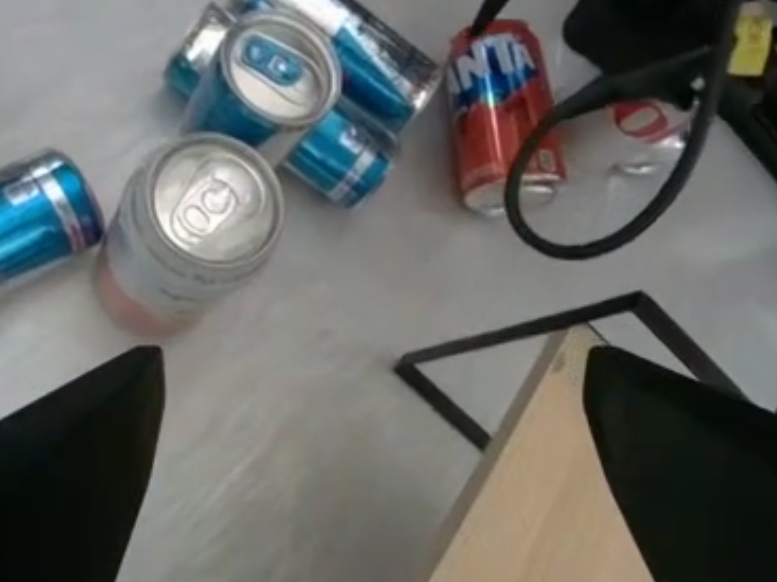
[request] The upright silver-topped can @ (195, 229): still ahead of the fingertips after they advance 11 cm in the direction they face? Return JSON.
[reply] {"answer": true}
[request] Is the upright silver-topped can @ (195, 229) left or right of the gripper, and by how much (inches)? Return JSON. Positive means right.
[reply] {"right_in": -2.1}
